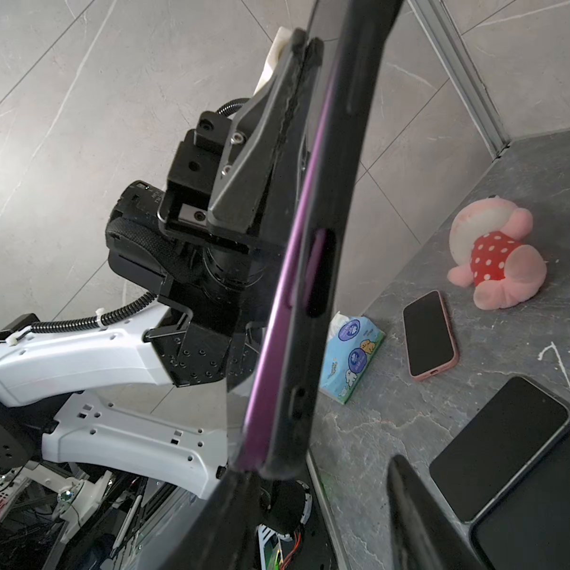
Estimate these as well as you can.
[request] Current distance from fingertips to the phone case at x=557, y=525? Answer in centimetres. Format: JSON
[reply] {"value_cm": 28.9}
